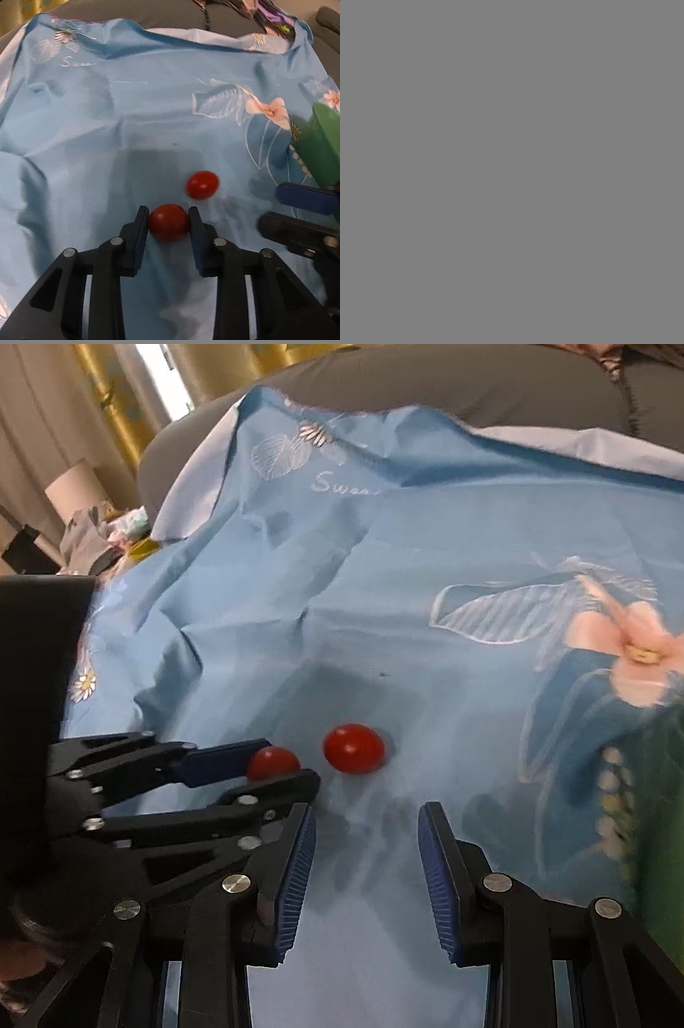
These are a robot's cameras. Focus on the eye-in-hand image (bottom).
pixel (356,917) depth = 0.140 metres
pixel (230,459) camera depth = 0.452 metres
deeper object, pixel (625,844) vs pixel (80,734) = pixel (80,734)
